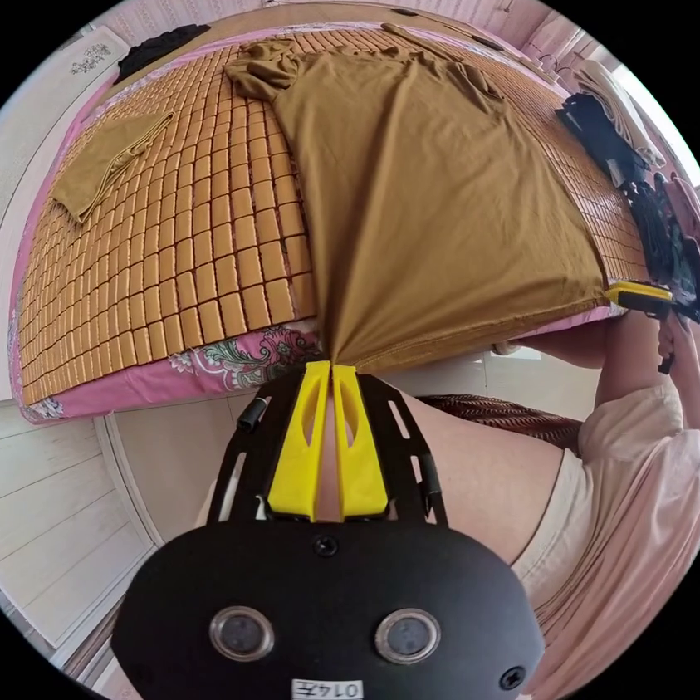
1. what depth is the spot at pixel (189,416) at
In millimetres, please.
715
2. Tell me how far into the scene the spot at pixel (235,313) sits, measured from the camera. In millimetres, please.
208
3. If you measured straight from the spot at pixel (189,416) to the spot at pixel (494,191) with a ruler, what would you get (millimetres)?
1025
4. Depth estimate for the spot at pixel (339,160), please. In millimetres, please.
222
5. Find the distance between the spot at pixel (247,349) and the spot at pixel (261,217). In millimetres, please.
141
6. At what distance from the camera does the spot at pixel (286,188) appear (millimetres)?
217
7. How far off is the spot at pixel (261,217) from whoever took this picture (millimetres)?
214
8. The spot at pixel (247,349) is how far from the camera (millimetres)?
219
